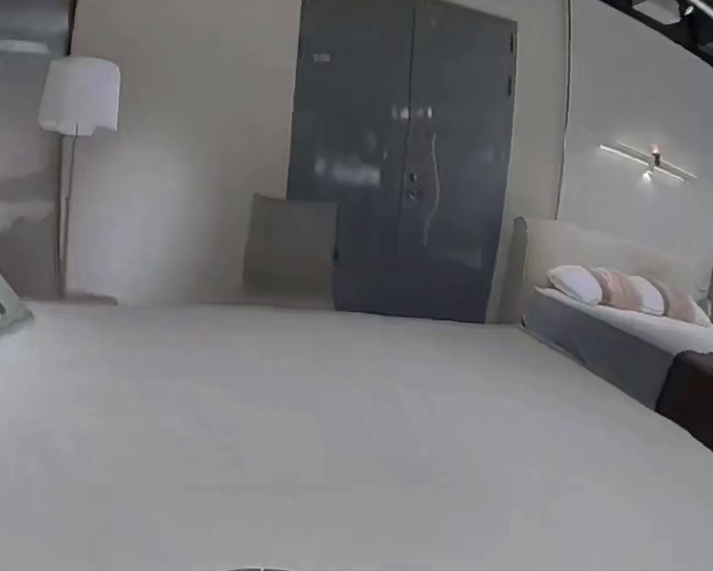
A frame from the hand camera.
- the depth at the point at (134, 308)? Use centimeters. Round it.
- 117 centimeters
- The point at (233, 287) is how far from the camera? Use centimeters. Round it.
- 278 centimeters
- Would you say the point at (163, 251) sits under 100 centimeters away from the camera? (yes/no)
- no
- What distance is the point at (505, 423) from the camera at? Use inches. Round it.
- 29 inches
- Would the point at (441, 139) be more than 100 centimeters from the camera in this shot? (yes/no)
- yes
